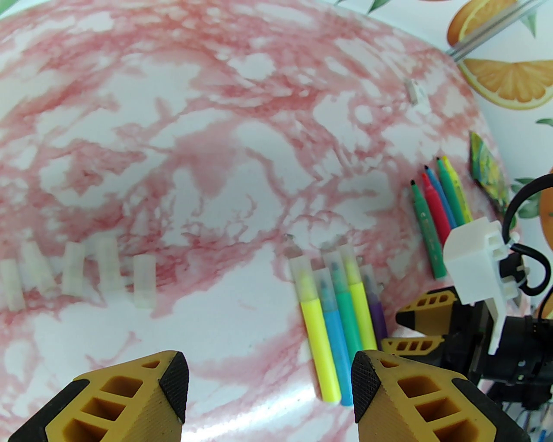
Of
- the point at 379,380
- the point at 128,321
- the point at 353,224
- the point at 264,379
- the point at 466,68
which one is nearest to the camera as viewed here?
the point at 379,380

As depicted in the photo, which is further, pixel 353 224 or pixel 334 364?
pixel 353 224

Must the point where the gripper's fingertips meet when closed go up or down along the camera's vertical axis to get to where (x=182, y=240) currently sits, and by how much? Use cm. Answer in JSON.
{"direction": "up", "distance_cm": 3.3}

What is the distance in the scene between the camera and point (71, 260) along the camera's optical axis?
16.7 cm

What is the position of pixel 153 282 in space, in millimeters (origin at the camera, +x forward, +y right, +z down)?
(189, -79, 41)

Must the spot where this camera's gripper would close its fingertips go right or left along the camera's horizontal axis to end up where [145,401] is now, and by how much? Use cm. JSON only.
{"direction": "left", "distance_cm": 2.6}

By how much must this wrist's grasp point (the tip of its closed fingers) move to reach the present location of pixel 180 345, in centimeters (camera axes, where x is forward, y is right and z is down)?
(9.3, -5.6, 4.0)

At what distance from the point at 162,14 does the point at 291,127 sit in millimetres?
198

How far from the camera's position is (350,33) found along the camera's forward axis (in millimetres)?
356

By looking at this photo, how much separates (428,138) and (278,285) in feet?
1.011

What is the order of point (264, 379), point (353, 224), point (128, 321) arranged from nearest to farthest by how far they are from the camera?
point (128, 321) → point (264, 379) → point (353, 224)

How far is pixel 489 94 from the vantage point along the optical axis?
526mm

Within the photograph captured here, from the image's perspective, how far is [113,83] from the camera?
206 mm

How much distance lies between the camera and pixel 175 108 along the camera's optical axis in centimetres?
22.4

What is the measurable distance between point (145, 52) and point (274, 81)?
0.133m

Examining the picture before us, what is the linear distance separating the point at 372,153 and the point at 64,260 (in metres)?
0.306

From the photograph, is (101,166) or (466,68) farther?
(466,68)

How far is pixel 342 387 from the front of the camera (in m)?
0.212

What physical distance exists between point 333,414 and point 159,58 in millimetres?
365

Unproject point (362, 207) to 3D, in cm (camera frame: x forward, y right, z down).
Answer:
(27.4, 9.2, -1.4)

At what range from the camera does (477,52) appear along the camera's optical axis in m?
0.508

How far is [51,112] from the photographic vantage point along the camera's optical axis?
0.179 meters

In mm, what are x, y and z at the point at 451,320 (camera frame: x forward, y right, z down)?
(207, 161, 86)

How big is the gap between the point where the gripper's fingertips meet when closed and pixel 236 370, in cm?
12.2

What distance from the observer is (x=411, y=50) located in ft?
1.405

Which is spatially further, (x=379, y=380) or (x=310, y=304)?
(x=310, y=304)

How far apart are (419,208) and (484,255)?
179mm
